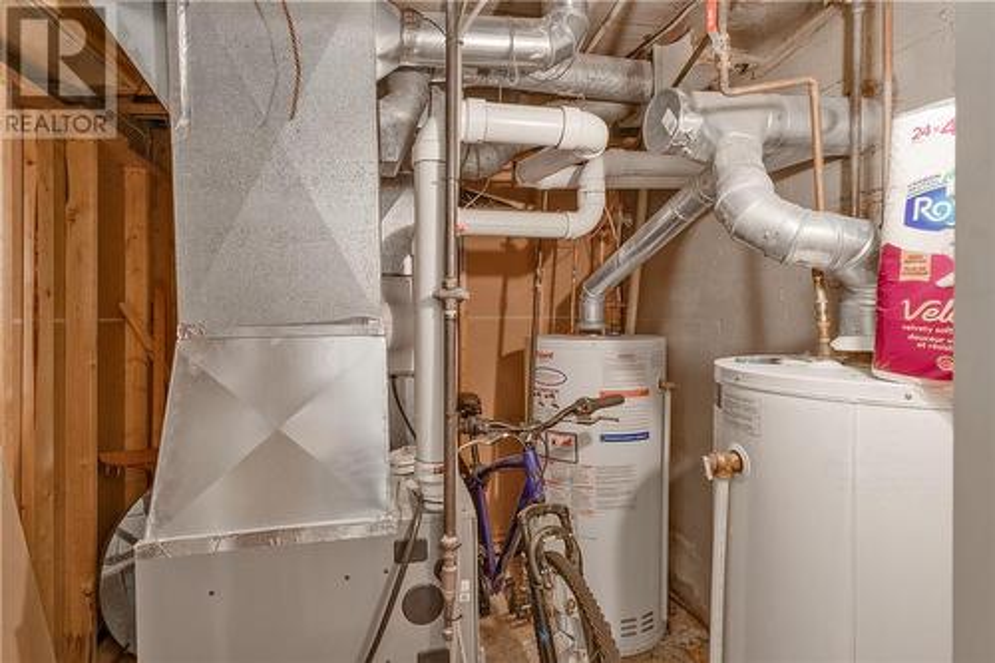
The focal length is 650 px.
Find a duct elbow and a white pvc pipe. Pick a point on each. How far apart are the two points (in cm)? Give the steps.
Duct elbow: pixel (798, 233), depth ≈ 147.9 cm
White pvc pipe: pixel (428, 307), depth ≈ 151.6 cm
Difference across the image ≈ 86.3 cm
Depth difference = 151.6 - 147.9 = 3.7 cm
Total distance = √(difference across the image² + depth difference²) = √(86.3² + 3.7²) = 86.4 cm
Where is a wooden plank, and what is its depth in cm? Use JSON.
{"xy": [80, 405], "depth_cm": 211.7}
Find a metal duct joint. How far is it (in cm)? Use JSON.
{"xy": [749, 118], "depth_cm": 170.2}
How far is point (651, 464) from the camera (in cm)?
232.9
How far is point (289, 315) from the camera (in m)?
1.469
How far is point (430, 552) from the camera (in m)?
1.468
